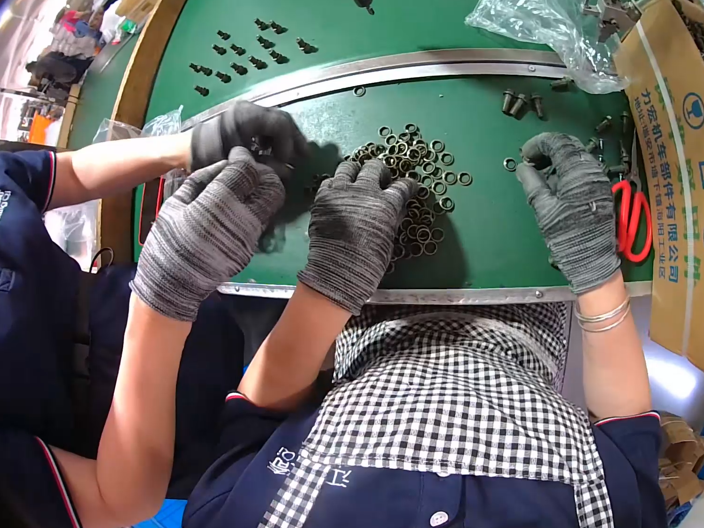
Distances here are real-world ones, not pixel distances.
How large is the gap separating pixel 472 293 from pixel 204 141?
0.33 meters

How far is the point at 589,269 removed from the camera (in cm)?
16.8

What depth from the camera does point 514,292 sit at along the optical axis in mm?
269

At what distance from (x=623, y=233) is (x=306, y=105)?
0.42 m

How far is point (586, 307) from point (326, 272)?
225 millimetres

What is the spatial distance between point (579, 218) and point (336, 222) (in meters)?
0.19

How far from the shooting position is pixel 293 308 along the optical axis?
24.9cm

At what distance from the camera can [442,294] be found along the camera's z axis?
0.977 feet

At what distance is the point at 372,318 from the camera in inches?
17.07

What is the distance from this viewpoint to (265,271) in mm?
377

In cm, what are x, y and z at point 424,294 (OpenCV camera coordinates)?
(7.8, 3.3, 30.4)

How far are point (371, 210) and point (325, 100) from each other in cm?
20.8

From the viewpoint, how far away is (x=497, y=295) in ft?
0.91

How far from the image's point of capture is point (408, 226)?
303mm

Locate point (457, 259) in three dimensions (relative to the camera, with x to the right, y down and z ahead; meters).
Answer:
(0.111, -0.004, 0.293)

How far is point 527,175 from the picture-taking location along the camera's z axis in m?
0.21

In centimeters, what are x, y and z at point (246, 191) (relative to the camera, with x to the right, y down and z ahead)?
(-7.1, -4.7, 18.0)
